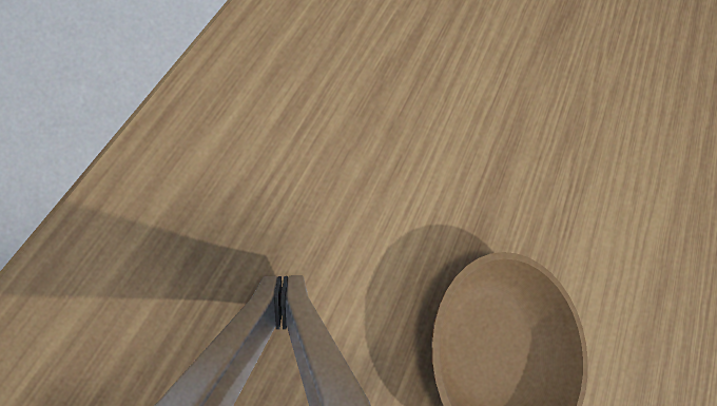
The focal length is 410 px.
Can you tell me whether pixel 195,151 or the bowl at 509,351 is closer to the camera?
Pixel 195,151.
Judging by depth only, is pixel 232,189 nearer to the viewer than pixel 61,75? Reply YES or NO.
YES.
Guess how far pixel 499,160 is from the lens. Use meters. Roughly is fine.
0.23 m.
